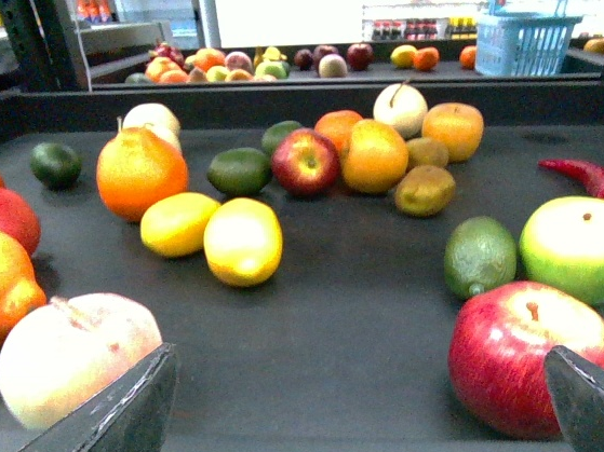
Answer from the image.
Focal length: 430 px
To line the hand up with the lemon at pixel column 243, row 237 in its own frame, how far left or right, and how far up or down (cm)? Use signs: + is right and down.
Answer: (-7.7, 9.4)
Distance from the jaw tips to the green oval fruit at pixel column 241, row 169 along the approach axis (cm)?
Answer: 42.5
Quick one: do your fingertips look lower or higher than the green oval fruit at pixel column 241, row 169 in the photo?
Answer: lower
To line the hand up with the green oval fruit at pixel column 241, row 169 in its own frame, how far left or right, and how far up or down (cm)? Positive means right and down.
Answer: (-10.9, 9.0)
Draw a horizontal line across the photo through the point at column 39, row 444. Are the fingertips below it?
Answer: no
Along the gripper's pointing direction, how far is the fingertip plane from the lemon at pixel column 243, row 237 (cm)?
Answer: 25.2
